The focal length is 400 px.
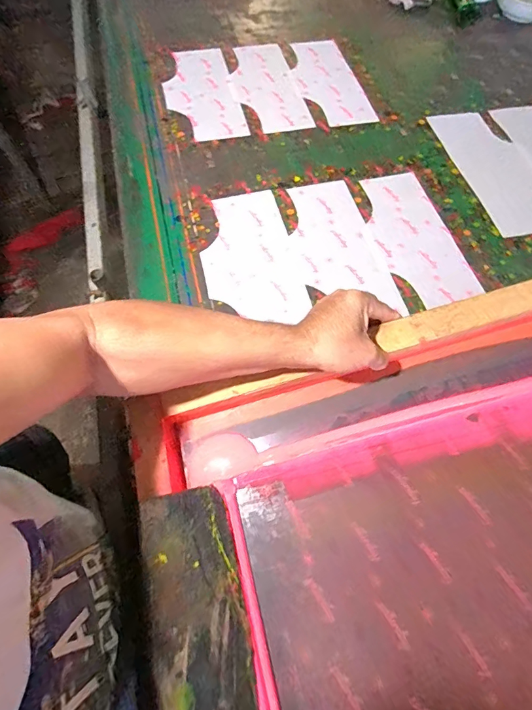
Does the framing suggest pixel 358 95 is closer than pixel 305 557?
No

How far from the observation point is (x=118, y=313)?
0.384m

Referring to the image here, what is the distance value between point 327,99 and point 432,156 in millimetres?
255

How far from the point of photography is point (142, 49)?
32.14 inches

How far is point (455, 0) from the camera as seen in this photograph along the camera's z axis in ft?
3.104

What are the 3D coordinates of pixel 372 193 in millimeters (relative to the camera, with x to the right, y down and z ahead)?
(196, -302, 704)

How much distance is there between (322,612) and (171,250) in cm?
52.1

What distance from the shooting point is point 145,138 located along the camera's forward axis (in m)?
0.719

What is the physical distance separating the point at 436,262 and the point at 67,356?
0.574m

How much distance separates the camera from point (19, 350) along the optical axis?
29.0 cm

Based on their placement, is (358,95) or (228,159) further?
(358,95)

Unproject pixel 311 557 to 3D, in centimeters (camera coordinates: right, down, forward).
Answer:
(5.0, 21.9, 47.9)

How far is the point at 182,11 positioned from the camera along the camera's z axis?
2.877 feet

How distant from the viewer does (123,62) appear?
0.799m

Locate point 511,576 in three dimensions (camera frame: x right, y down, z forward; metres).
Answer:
(0.253, 0.223, 0.450)

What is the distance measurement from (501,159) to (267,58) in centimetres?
55.6

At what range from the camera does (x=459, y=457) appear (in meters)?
0.494

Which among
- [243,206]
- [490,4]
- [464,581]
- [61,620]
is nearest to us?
[61,620]

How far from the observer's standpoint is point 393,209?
691 millimetres

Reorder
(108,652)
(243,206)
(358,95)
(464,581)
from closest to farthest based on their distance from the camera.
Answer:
(108,652) → (464,581) → (243,206) → (358,95)

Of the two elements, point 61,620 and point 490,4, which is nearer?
point 61,620

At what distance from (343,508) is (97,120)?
0.812 meters

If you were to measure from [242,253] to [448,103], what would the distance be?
60.0cm
